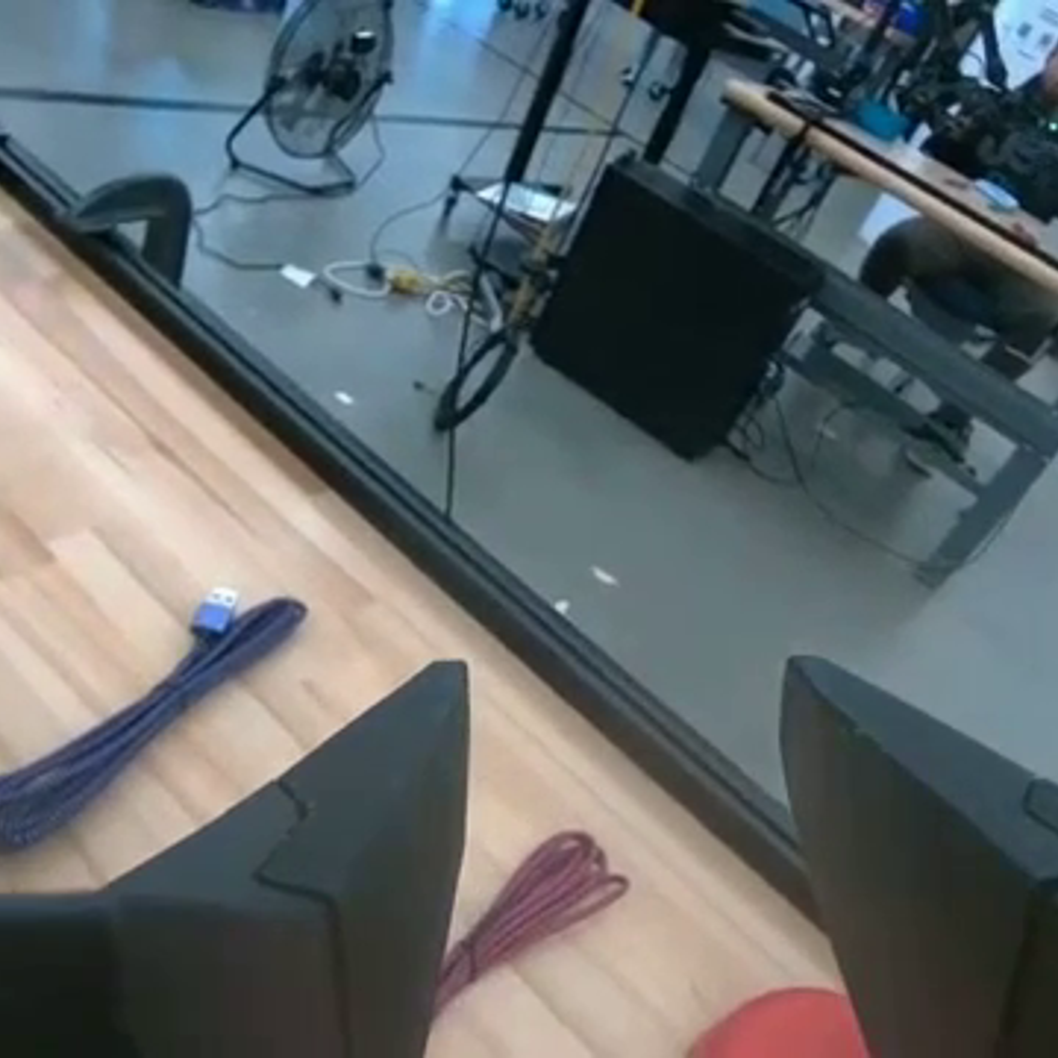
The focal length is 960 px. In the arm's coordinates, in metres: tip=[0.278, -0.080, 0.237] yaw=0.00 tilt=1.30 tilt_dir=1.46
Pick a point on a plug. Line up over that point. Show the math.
Plug: at (216, 612)
Spot straight below the gripper: below the picture
Offset right in the picture: about -0.072 m
Offset up in the picture: about 0.243 m
Picture right, in the arm's axes = (cos(yaw), sin(yaw)) = (cos(0.00), sin(0.00)) = (1.000, 0.000)
Picture up, in the arm's axes = (-sin(yaw), cos(yaw)) = (0.000, 1.000)
Move = offset right * picture right + offset up * picture up = -0.072 * (1.000, 0.000) + 0.243 * (0.000, 1.000) = (-0.072, 0.243) m
Target = tip + move = (0.278, -0.080) + (-0.072, 0.243) = (0.206, 0.163) m
Distance to move = sqrt((-0.072)^2 + 0.243^2) = 0.253 m
Already lined up (within 0.02 m)? 0.253 >= 0.02, so no
